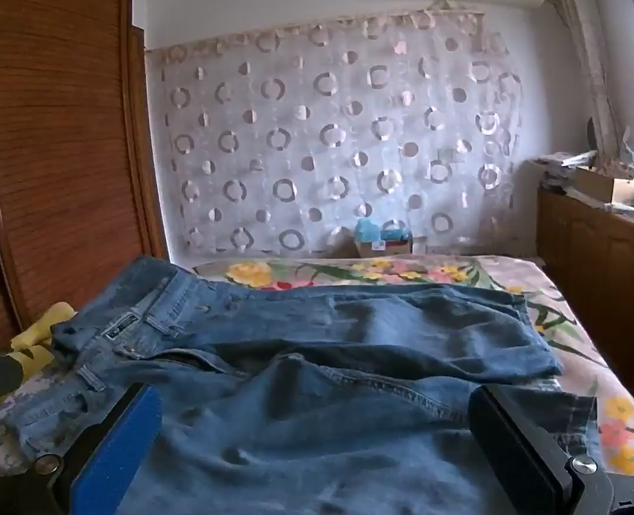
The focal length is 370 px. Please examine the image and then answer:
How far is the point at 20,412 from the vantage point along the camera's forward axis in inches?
7.39

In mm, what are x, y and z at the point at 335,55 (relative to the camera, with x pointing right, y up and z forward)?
(107, 1143, 1912)

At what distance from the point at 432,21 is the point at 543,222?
51.07 inches

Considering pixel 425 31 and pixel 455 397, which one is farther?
pixel 425 31

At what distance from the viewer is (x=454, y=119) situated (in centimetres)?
189.8

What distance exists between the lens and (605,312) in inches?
49.07

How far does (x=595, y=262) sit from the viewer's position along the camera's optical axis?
1335 mm

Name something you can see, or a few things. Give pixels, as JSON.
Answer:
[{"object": "floral bedsheet", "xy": [435, 270]}]

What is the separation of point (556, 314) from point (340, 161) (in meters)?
1.559

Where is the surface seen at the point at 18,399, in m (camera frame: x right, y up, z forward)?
(-0.226, -0.101, 0.203)

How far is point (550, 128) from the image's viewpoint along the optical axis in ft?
5.896

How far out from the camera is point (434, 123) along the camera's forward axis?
193.2cm

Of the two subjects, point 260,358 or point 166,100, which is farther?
point 166,100

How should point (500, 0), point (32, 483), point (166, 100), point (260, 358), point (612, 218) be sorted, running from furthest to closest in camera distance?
point (166, 100) > point (500, 0) > point (612, 218) > point (260, 358) > point (32, 483)

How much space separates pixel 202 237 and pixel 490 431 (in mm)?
2390

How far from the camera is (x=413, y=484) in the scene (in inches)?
5.84

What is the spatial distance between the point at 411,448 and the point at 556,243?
1.968 metres

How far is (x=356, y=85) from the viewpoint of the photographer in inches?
76.67
